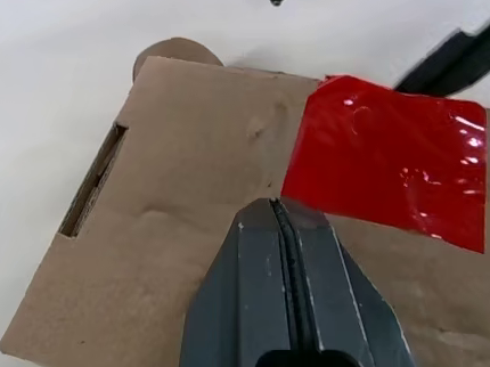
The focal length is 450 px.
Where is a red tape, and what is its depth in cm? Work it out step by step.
Pixel: (384, 156)
Edge pixels: (298, 131), (486, 179)
Span in pixels = sqrt((486 - 298)^2 + (179 - 131)^2) = 194 px
Real span ≈ 4.7 cm
Depth = focal length * real span / span in pixels = 450 * 4.7 / 194 = 10.9 cm
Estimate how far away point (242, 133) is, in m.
0.121
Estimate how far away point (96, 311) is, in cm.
9.9
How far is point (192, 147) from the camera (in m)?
0.120
